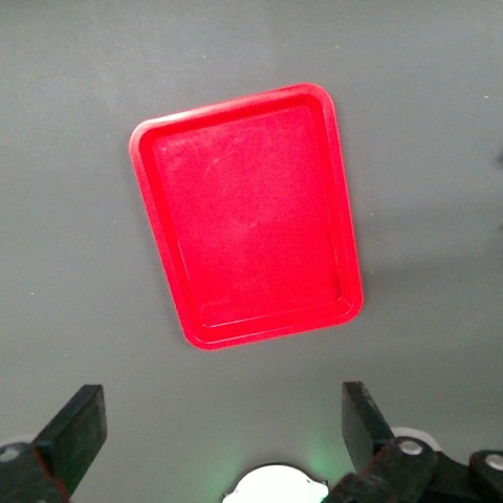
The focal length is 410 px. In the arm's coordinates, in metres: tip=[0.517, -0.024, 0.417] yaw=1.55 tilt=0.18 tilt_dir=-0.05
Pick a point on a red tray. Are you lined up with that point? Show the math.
Red tray: pixel (247, 210)
Spot straight below the gripper: (244, 221)
Offset right in the picture ≈ 0.006 m
Offset up in the picture ≈ 0.016 m
Picture right, in the arm's axes = (cos(yaw), sin(yaw)) = (cos(1.55), sin(1.55)) = (0.021, 1.000)
Picture up, in the arm's axes = (-sin(yaw), cos(yaw)) = (-1.000, 0.021)
Move = offset right × picture right + offset up × picture up = 0.006 × (0.021, 1.000) + 0.016 × (-1.000, 0.021) = (-0.016, 0.006) m
New position = tip + move = (0.517, -0.024) + (-0.016, 0.006) = (0.501, -0.018) m
Length of the move = √((-0.016)² + 0.006²) = 0.017 m
Lined up (within 0.02 m)? 0.017 < 0.02, so yes
